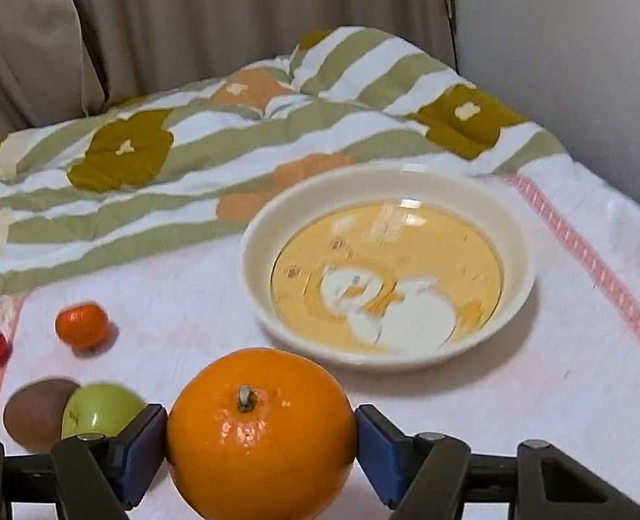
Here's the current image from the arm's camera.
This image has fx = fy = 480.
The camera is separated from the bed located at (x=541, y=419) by 9.4 inches.
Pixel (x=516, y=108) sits 46.0 inches from the camera.
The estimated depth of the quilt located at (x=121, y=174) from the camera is 35.0 inches.
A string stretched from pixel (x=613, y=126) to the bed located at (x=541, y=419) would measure 33.1 inches.
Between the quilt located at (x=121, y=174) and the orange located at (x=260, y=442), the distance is 35.1 inches.
